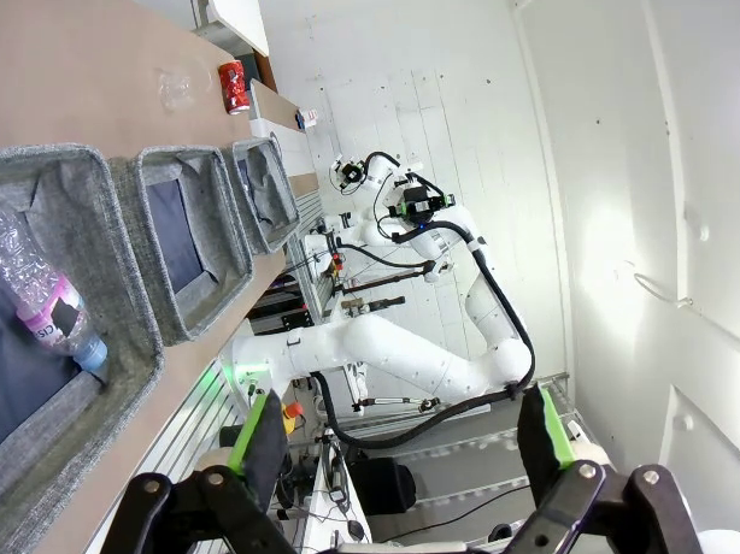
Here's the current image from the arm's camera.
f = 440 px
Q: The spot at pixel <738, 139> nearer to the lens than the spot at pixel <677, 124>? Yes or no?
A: yes
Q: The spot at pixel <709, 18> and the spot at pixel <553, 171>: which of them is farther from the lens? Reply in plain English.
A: Of the pair the spot at pixel <709, 18> and the spot at pixel <553, 171>, the one farther out is the spot at pixel <553, 171>.
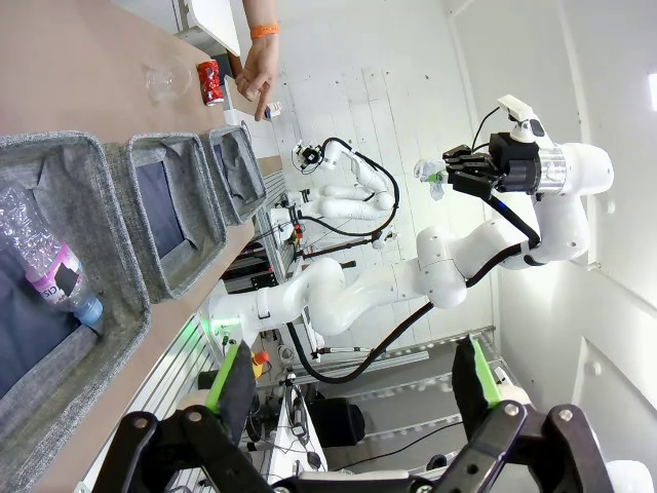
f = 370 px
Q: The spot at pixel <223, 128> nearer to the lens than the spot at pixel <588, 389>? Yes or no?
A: yes
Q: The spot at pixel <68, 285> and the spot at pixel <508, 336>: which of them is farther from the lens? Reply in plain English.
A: Of the pair the spot at pixel <68, 285> and the spot at pixel <508, 336>, the one farther out is the spot at pixel <508, 336>.
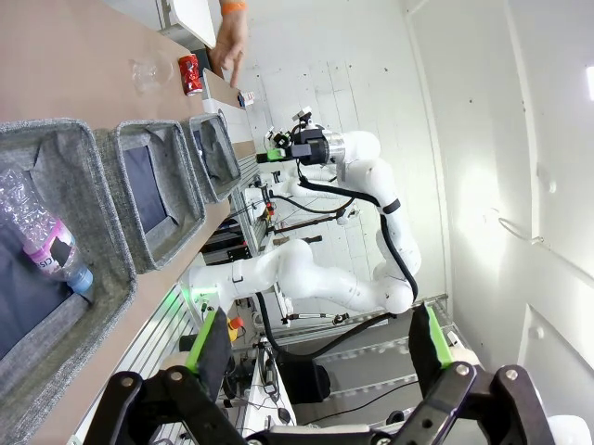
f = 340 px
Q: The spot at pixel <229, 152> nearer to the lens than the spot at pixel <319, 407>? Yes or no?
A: yes
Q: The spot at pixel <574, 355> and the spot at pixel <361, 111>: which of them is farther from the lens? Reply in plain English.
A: Of the pair the spot at pixel <574, 355> and the spot at pixel <361, 111>, the one farther out is the spot at pixel <361, 111>.
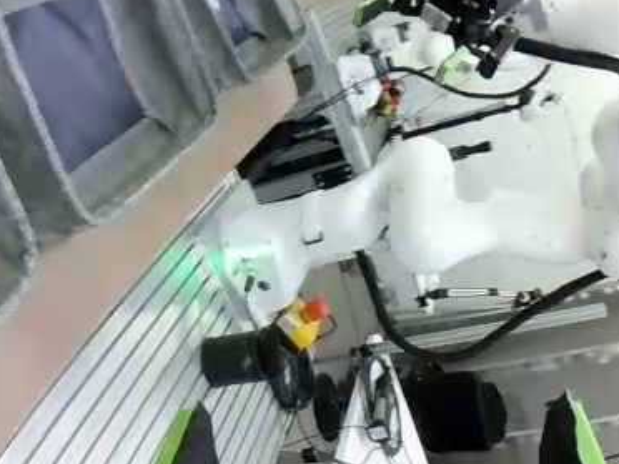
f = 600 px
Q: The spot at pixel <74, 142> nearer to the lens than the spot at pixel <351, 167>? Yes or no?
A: yes
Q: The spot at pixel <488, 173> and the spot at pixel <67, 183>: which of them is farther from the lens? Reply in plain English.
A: Of the pair the spot at pixel <488, 173> and the spot at pixel <67, 183>, the one farther out is the spot at pixel <488, 173>.
